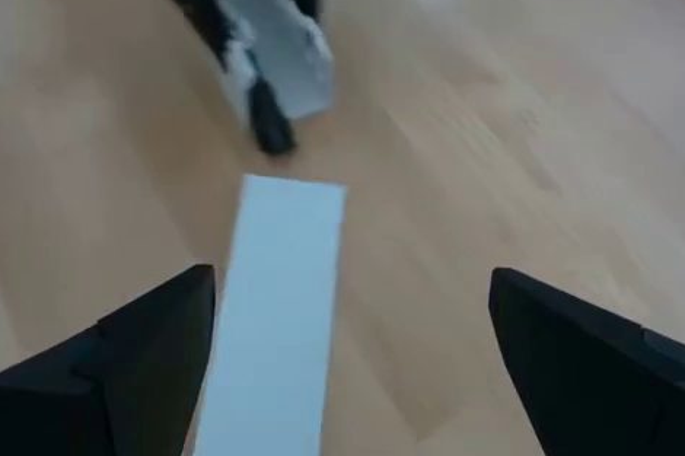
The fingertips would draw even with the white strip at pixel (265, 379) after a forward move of 72 mm.
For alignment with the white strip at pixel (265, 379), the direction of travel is left.
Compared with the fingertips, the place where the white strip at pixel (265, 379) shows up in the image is lower.
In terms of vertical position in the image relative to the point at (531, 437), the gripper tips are further up.
